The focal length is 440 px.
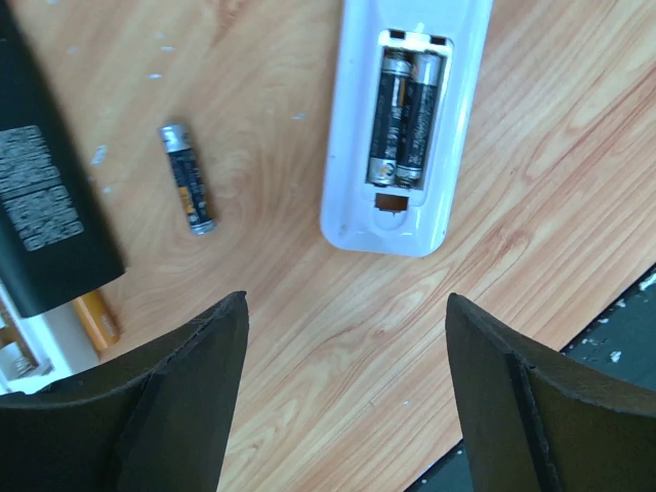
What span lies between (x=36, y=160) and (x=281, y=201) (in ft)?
0.284

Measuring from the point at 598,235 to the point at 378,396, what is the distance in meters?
0.123

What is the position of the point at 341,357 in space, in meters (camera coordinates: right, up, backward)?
(0.007, -0.052, -0.205)

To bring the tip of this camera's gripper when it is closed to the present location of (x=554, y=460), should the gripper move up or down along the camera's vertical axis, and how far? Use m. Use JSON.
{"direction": "down", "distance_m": 0.016}

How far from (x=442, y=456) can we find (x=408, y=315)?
0.281ft

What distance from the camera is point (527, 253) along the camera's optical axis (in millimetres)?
188

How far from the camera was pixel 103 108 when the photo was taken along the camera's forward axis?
0.169 metres

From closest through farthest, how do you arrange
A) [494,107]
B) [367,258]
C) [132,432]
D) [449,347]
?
[132,432]
[449,347]
[494,107]
[367,258]

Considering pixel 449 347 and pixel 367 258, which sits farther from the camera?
pixel 367 258

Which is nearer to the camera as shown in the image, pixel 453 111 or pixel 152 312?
pixel 453 111

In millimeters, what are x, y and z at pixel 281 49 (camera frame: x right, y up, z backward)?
(-17, 71, -162)

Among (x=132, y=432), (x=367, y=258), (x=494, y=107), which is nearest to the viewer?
(x=132, y=432)

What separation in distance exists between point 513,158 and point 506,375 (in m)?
0.111

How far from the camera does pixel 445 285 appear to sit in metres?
0.193

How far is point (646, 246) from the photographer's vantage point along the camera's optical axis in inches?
7.34

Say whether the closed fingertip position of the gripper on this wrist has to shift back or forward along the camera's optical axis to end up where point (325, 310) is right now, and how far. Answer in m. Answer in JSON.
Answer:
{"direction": "forward", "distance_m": 0.048}

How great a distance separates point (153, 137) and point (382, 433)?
0.171 m

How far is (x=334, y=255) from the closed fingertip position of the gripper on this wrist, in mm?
42

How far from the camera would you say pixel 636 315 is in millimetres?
196

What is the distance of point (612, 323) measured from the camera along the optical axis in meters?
0.198

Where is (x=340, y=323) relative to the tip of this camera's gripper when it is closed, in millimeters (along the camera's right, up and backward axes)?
(0, -16, -50)

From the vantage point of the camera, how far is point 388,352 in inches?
8.04

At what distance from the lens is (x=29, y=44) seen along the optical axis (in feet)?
0.532

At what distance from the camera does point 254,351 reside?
0.670ft

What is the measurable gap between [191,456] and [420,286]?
0.403 ft

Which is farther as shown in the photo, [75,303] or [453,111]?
[75,303]

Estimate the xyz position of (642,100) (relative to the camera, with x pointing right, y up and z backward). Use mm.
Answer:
(123, 57, -167)
